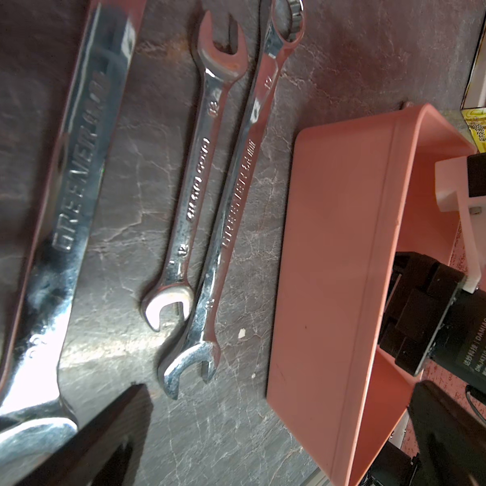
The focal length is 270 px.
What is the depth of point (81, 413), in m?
0.130
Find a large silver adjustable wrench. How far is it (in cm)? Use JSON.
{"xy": [23, 424], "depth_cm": 11.1}
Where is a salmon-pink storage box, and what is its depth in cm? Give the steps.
Location: (363, 211)
Endpoints: (315, 460), (392, 112)
Apparent size = sqrt((392 - 315)^2 + (460 - 112)^2) = 356 px
Physical size ≈ 21.4 cm
Distance = focal length * physical size / apparent size = 270 * 21.4 / 356 = 16.2 cm
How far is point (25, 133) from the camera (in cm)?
9.6
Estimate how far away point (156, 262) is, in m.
0.141
